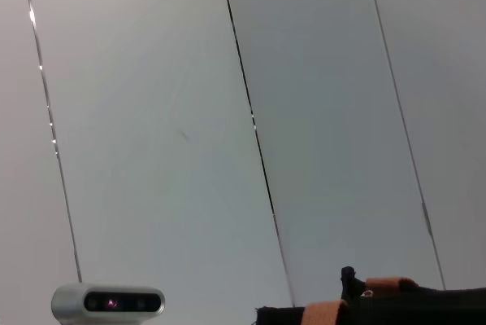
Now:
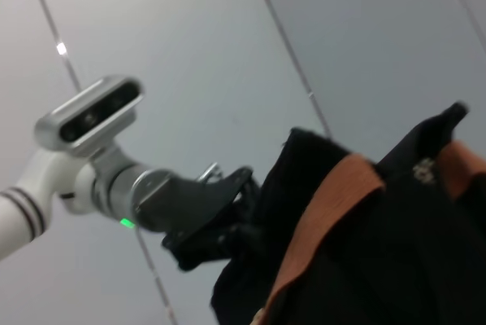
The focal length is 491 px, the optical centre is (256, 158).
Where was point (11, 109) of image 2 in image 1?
out of view
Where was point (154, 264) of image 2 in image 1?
[79, 259]
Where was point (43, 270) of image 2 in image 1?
out of view
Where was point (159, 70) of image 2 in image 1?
[121, 81]
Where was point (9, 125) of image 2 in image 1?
out of view
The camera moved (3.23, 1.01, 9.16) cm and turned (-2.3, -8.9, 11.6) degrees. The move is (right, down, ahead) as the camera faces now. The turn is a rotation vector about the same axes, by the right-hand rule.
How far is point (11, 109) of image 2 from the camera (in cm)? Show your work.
Match in image 1: out of view, so can't triangulate
Estimated depth ~ 77.9 cm
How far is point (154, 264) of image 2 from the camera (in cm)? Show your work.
Match in image 1: (79, 259)
Lens distortion: small
With the camera's turn undone = (79, 259) rotated by (2.3, 8.9, -11.6) degrees = (182, 260)
Shift in x = 182 - 154 = 28 px
Pixels from centre = 182 - 256 = -74 px
Depth = (focal length * move right - pixels from centre * move ahead) / shift = (491 * 3.23 - (-74) * 9.16) / 28 = (1585.93 - (-677.84)) / 28 = 2263.77 / 28 = 80.8 cm
